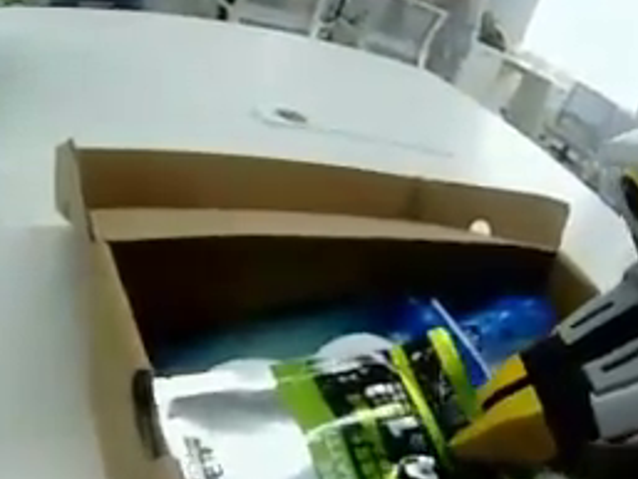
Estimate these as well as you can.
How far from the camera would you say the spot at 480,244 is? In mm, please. 290
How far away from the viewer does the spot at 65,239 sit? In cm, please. 31.1
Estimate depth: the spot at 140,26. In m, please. 0.877
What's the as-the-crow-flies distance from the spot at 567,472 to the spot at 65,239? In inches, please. 12.6
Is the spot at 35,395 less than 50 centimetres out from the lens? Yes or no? yes
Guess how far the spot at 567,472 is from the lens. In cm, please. 21.5
